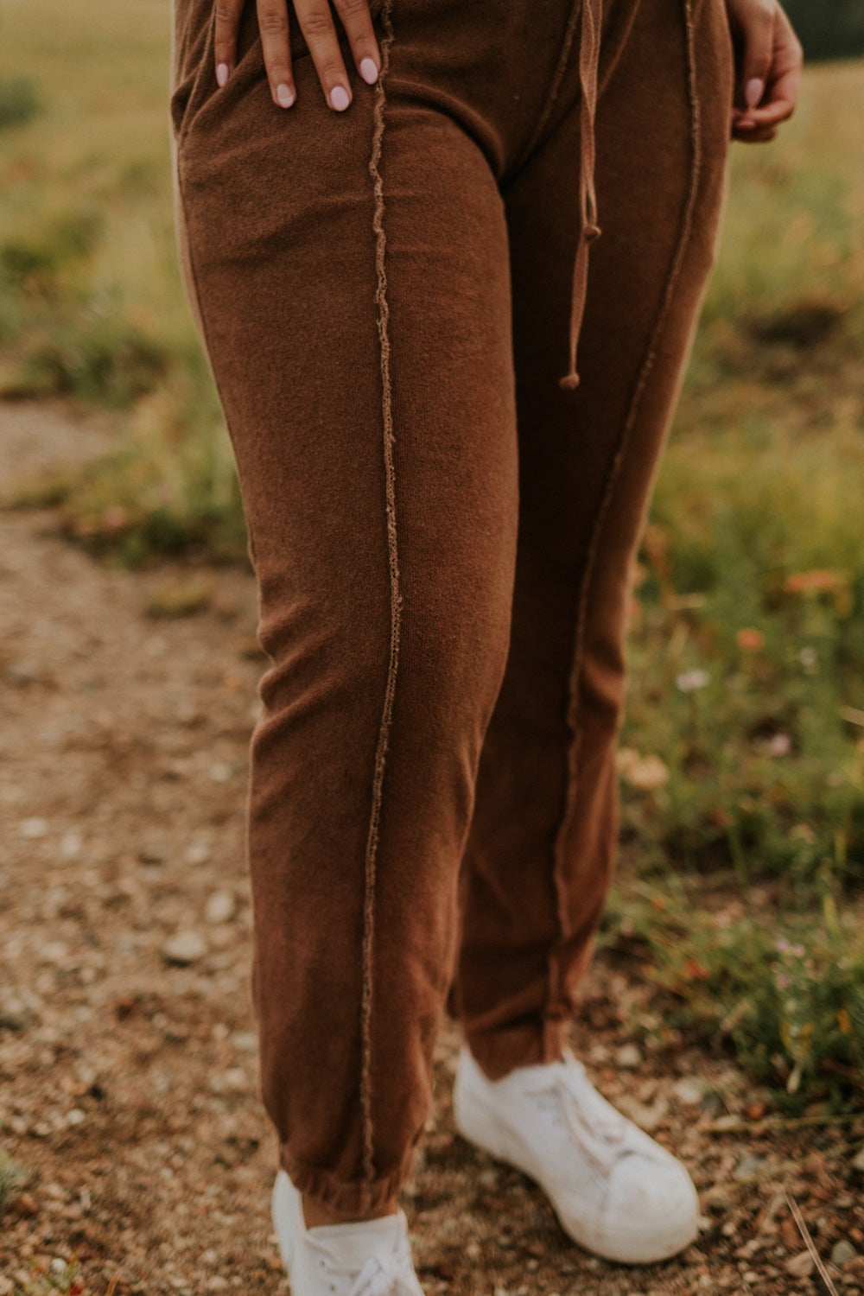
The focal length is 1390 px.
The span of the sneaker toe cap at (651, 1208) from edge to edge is 0.08m.
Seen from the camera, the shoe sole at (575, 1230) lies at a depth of 1.10m.
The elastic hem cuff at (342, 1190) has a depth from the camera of 0.91m.
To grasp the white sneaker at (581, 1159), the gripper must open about 0.09m.
